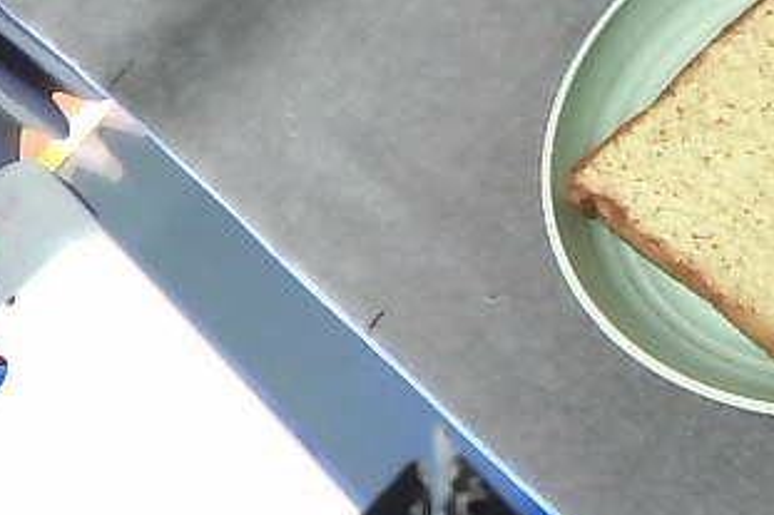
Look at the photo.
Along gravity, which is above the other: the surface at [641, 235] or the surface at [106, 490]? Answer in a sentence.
The surface at [641, 235] is higher.
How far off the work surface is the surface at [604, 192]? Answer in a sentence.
It's 2.6 centimeters up.
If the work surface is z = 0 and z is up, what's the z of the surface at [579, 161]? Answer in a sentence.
Its height is 1.8 centimeters.
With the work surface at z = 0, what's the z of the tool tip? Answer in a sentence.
The tips are 22.6 centimeters up.
